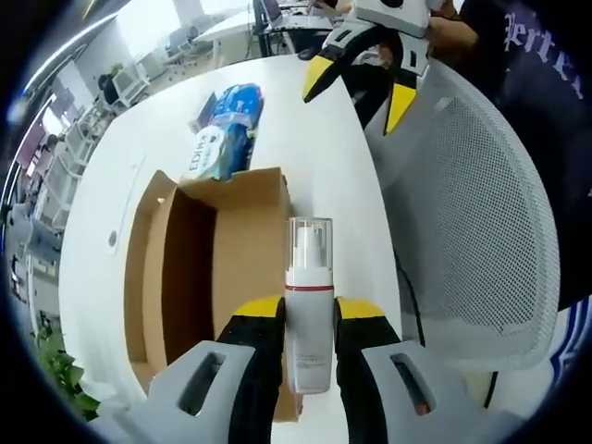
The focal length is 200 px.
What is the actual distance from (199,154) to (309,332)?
0.300 meters

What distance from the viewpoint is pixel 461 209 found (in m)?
0.183

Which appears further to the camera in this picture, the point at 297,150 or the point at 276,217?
the point at 297,150

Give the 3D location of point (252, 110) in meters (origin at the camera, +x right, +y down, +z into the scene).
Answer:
(-0.110, -0.224, 0.365)

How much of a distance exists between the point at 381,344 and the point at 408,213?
256 millimetres

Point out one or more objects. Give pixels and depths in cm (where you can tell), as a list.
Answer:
- red band [306,289]
- white table [328,140]: 35.5 cm
- brown cardboard shoe box [217,268]: 26.6 cm

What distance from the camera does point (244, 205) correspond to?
295 mm

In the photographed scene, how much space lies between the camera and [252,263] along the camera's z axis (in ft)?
0.877

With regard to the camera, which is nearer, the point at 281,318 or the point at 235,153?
the point at 281,318

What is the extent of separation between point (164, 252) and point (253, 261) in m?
0.127

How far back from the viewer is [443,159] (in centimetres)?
20.5

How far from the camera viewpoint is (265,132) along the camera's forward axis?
1.225 feet

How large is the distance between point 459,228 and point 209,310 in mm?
357

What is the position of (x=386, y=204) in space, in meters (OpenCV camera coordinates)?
(0.143, -0.018, 0.322)

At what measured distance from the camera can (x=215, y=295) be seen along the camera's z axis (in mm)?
249

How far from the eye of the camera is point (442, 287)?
19.6 cm

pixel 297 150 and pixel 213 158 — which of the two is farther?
pixel 297 150

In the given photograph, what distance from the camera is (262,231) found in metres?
0.286
